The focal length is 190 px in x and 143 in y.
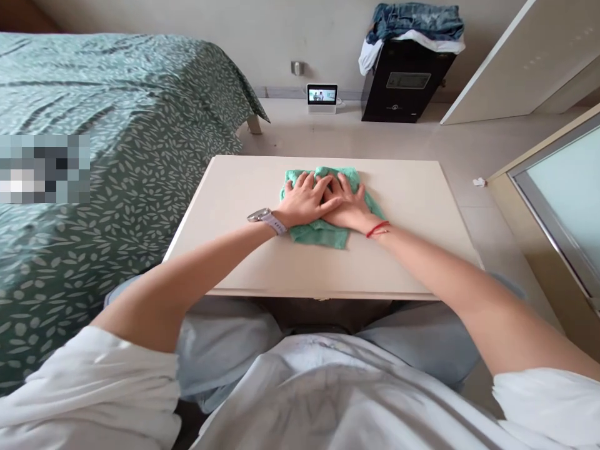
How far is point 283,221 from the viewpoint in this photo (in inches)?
13.01

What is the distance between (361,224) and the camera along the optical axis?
0.315 m

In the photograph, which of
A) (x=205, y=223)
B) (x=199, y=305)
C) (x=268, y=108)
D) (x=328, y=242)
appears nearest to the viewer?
(x=328, y=242)

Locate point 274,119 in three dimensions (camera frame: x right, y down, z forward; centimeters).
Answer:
(-17.0, -97.1, 138.7)

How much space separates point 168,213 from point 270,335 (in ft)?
1.616

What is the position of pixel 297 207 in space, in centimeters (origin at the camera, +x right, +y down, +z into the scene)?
(-0.3, -4.0, 33.5)

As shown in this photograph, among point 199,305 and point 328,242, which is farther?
point 199,305

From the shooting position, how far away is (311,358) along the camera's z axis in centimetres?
32.9

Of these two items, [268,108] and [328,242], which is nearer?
[328,242]

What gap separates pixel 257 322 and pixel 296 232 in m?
0.264

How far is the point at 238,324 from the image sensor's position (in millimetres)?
379

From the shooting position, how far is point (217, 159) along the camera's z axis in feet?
1.581

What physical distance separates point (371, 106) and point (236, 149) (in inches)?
40.30

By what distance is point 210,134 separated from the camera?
2.534ft

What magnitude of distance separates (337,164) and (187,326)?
51.2 centimetres

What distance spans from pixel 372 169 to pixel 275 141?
1083 mm

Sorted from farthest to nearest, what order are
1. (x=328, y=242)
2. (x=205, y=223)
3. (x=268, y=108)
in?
(x=268, y=108)
(x=205, y=223)
(x=328, y=242)

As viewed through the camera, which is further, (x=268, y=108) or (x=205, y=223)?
(x=268, y=108)

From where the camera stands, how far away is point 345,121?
4.661ft

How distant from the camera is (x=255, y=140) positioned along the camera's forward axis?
1.360 meters

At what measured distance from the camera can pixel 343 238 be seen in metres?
0.344

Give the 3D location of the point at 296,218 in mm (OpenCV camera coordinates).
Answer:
(-5, -15, 334)

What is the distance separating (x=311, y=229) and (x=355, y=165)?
25.0 cm
